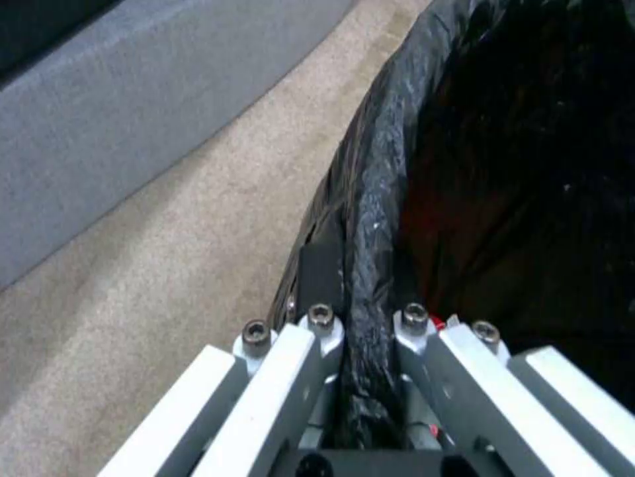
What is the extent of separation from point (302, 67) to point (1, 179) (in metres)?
0.452

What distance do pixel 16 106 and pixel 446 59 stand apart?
1.221 ft

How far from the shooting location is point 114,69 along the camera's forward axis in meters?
0.347

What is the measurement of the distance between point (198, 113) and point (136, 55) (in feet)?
0.370

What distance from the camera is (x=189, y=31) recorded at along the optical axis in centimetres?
39.5

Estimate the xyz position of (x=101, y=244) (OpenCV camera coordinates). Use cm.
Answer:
(-28.2, 0.7, 41.8)

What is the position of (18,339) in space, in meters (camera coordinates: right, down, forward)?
(-0.339, 0.087, 0.362)

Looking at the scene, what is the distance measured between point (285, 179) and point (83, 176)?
25.6 cm

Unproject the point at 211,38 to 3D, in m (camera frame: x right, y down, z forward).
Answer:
(-0.140, -0.196, 0.423)

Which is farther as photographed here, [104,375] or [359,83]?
[359,83]

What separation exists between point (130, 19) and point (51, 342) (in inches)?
11.24

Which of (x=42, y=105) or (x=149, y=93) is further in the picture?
(x=149, y=93)

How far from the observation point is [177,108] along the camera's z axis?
0.435 meters

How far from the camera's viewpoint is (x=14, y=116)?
0.979 feet

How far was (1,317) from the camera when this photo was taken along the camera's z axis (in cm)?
37.0

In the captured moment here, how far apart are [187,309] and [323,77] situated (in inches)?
15.59

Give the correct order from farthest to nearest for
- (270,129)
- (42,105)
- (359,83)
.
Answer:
1. (359,83)
2. (270,129)
3. (42,105)

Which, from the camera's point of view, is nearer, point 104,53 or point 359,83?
point 104,53

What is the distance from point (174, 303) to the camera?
0.397 meters

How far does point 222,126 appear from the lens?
0.518 metres

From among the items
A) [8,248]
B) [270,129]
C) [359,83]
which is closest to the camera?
[8,248]

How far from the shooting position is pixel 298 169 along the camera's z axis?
50.6cm

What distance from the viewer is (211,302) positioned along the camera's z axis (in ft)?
1.321
